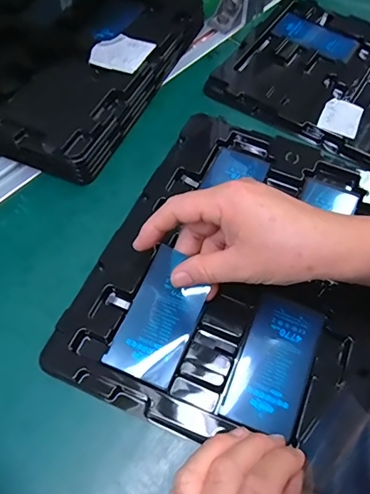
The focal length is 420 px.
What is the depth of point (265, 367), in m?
0.29
